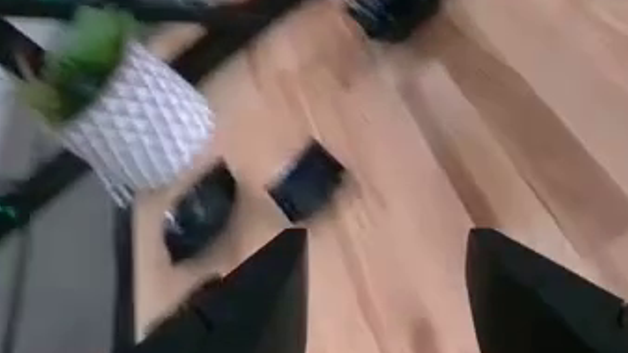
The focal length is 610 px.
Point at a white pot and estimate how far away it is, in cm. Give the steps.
Pixel: (134, 108)
Endpoints: (98, 175), (182, 79)
Apparent size = √((182 − 98)² + (175 − 79)²) = 128 px
Real size ≈ 13.4 cm
Distance = focal length × real size ÷ apparent size = 610 × 13.4 ÷ 128 = 63.9 cm
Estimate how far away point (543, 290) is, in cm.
7.8
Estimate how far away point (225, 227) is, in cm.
55.2
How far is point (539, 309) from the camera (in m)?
0.075
